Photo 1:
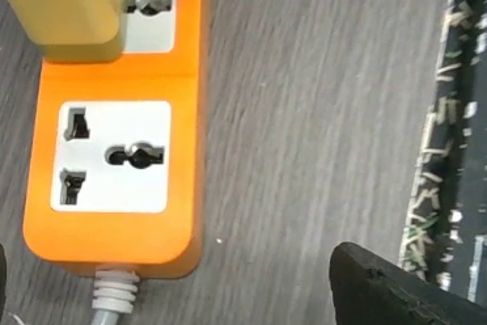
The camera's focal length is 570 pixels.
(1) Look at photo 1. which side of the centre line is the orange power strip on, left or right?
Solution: left
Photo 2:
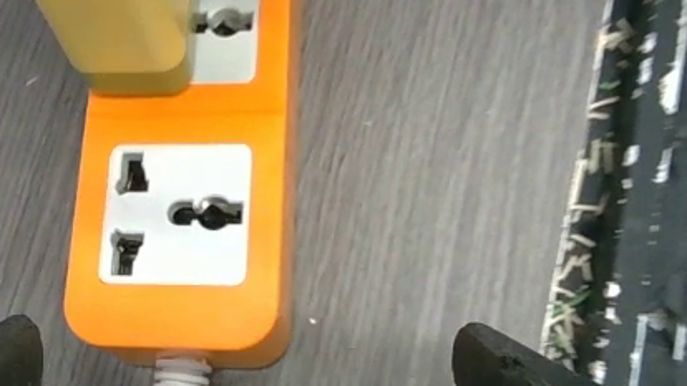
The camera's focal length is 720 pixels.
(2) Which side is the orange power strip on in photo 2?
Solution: left
